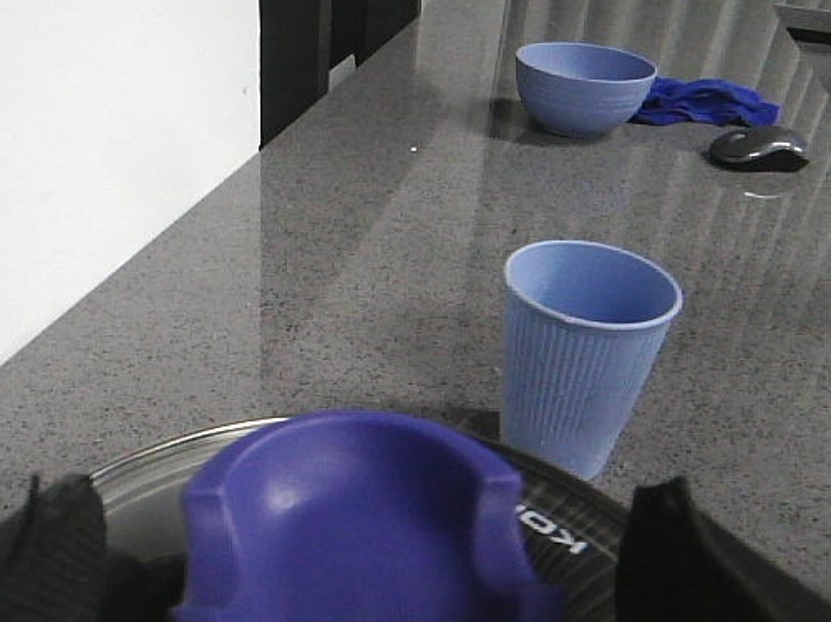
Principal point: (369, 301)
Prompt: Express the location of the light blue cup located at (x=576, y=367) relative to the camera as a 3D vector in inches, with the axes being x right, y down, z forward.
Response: (3.7, 1.2, 14.5)

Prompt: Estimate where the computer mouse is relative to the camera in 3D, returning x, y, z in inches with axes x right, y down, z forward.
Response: (14.7, -5.8, 30.8)

